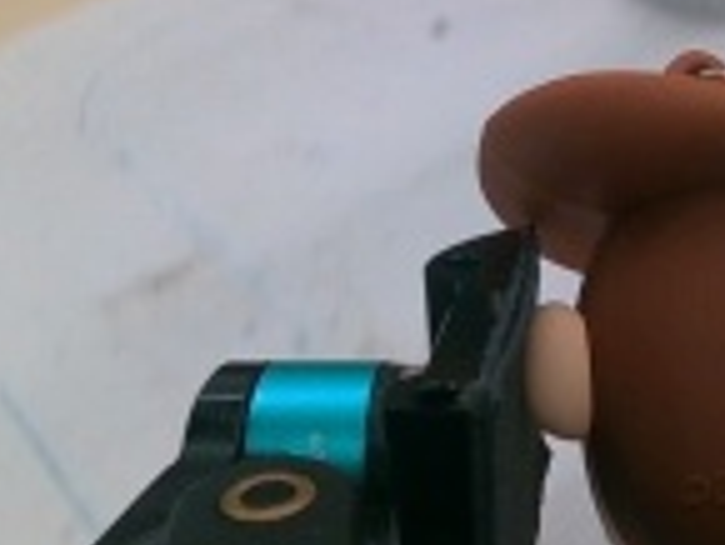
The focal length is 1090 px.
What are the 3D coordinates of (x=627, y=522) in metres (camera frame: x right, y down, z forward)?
(0.023, 0.022, 0.091)

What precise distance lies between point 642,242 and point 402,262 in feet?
0.490

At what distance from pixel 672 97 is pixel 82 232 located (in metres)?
0.203

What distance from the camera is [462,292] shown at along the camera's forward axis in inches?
3.87

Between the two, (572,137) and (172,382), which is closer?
(572,137)

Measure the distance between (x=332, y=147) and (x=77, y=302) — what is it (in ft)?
0.230

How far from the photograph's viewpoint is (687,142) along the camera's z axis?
97mm

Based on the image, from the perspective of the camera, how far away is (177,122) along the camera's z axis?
30.3 centimetres

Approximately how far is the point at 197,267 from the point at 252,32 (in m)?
0.095

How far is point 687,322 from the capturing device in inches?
3.58

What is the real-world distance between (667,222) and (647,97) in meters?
0.012

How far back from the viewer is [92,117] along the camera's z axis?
1.022 feet

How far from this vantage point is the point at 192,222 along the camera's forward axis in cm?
27.3

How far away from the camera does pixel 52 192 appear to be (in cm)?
29.1

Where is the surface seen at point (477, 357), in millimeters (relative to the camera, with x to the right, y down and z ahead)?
(9, 7, 85)

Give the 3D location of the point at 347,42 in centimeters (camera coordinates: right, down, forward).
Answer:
(-0.3, -6.5, 31.6)

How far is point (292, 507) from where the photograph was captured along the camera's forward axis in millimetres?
75

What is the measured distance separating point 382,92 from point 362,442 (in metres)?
0.218

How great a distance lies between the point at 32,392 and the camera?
0.243 metres
